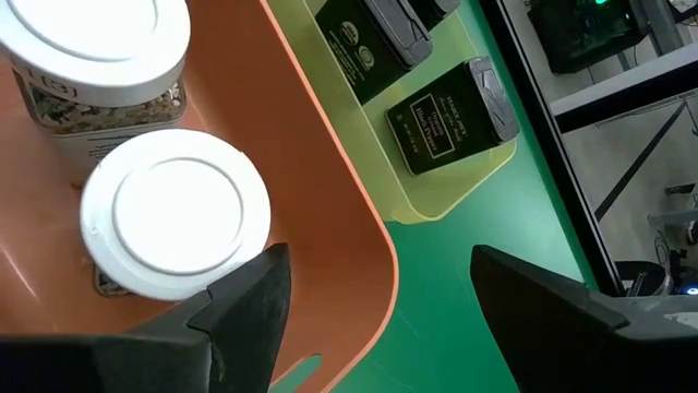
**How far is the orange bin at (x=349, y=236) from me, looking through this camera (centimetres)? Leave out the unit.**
17.6

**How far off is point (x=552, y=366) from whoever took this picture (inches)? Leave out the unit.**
2.8

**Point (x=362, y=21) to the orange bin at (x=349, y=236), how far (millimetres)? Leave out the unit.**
113

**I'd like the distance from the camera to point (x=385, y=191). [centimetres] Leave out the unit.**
20.0

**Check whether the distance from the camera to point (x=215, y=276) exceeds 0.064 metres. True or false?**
True.

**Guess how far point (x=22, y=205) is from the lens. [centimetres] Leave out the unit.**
15.4

